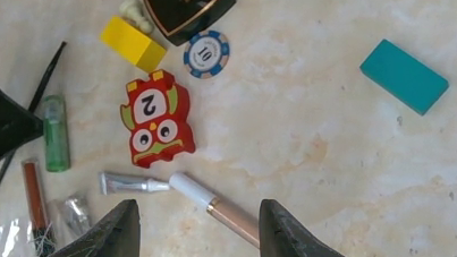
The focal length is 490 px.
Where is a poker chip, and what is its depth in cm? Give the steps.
Position in the image: (206, 52)
Edges: (196, 76), (218, 32)
Apparent size = sqrt((218 - 196)^2 + (76 - 32)^2) = 49 px
Real size: about 3.9 cm
Distance from the camera = focal length * real size / apparent size = 490 * 3.9 / 49 = 39.0 cm
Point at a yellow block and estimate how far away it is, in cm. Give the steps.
Position in the image: (123, 37)
Edges: (106, 27), (159, 63)
Apparent size = sqrt((159 - 106)^2 + (63 - 27)^2) = 64 px
Real size: about 5.5 cm
Distance from the camera = focal length * real size / apparent size = 490 * 5.5 / 64 = 42.1 cm
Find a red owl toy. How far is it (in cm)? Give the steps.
Position in the image: (157, 109)
Edges: (148, 79), (167, 160)
Apparent size = sqrt((167 - 148)^2 + (160 - 79)^2) = 83 px
Real size: about 6.6 cm
Distance from the camera = focal length * real size / apparent size = 490 * 6.6 / 83 = 39.0 cm
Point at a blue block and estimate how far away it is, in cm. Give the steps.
Position in the image: (397, 71)
Edges: (372, 53), (437, 100)
Apparent size = sqrt((437 - 372)^2 + (100 - 53)^2) = 80 px
Real size: about 5.1 cm
Distance from the camera = focal length * real size / apparent size = 490 * 5.1 / 80 = 31.2 cm
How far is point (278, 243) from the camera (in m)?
0.110
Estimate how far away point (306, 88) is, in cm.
35.1
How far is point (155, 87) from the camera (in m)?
0.387
